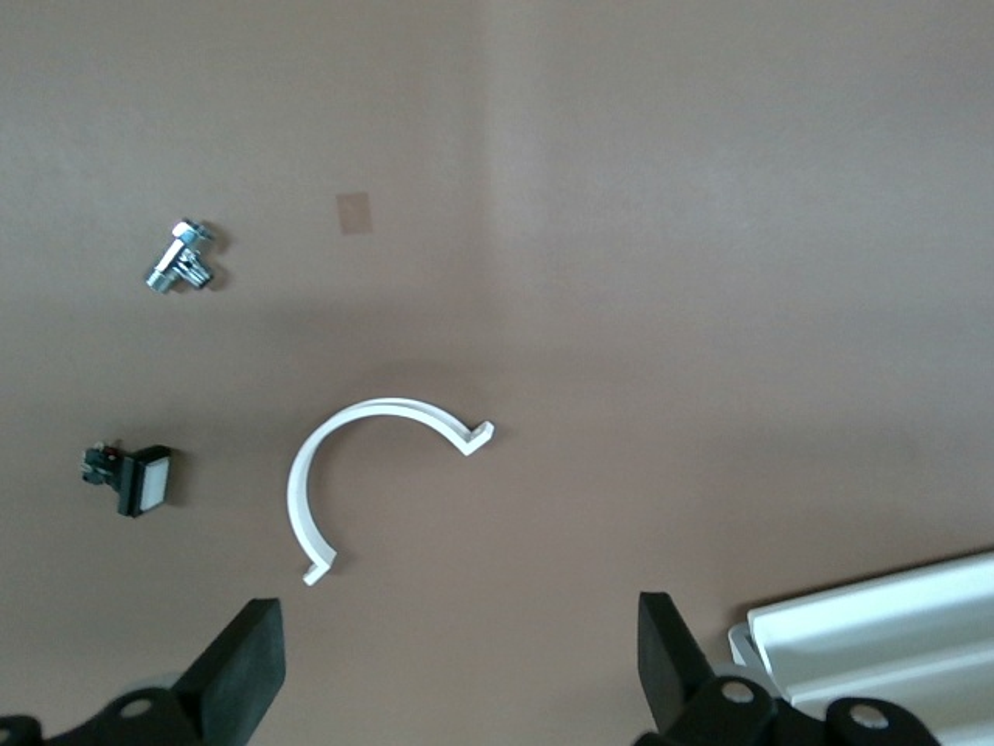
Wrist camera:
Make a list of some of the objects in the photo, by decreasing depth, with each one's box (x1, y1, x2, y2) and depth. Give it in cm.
- white plastic tray: [749, 553, 994, 746], 49.8 cm
- white curved plastic part: [287, 398, 494, 586], 48.9 cm
- black plastic part: [118, 444, 171, 518], 45.6 cm
- silver metal pipe fitting: [146, 219, 214, 294], 44.1 cm

